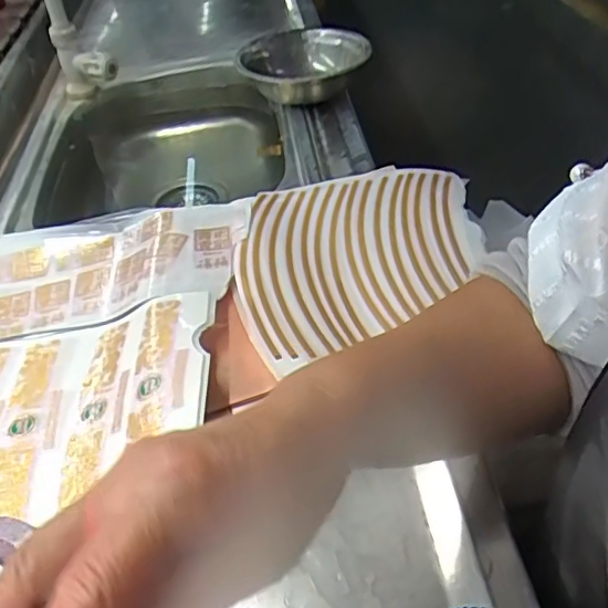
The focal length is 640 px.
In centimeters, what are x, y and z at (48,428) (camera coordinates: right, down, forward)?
(-18.4, 8.9, 45.9)

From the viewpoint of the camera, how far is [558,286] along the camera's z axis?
31.7 centimetres

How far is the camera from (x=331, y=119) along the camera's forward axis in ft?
2.452

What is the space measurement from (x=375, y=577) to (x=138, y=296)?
30.1 centimetres

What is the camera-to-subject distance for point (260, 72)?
2.484ft

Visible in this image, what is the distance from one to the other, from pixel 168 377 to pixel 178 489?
0.260 metres

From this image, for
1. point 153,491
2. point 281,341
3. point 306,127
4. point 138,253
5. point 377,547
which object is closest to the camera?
point 153,491

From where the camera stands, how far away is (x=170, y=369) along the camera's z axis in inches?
17.67

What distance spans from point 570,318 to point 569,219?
49 mm

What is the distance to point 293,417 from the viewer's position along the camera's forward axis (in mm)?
229

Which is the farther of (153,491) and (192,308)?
(192,308)

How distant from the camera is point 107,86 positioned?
0.938m

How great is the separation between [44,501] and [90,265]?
251 mm

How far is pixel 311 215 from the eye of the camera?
58.5 centimetres

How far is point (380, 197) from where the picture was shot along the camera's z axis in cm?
60.1

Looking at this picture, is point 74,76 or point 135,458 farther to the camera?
point 74,76

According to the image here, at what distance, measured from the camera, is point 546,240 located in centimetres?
33.0

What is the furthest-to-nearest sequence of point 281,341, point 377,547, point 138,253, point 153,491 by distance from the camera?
point 138,253 > point 281,341 > point 377,547 > point 153,491

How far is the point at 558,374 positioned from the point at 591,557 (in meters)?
0.091

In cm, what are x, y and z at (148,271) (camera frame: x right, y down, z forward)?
(-13.4, -2.8, 55.0)

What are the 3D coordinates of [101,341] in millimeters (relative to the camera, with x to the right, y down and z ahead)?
(-164, 30, 516)

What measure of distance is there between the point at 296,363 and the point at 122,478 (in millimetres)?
252

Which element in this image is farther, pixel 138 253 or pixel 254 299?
pixel 138 253
